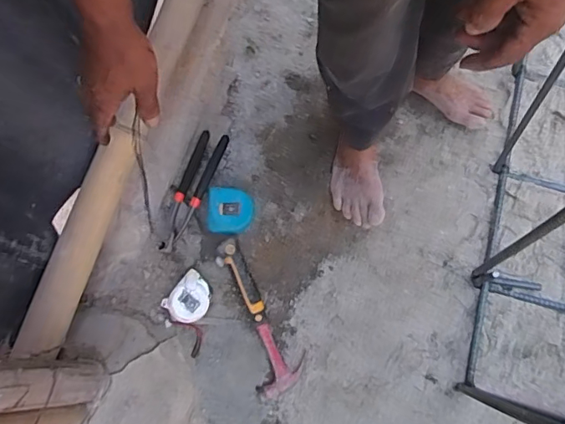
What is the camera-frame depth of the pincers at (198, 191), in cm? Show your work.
Opposite edges: (222, 135), (168, 252)
Actual size parallel to the image plane ≈ 21.9 cm
Apparent size = √((222 - 168)² + (252 - 135)²) = 129 px
Focal length ≈ 490 px
Depth = focal length × actual size / apparent size = 490 × 21.9 / 129 = 83.2 cm
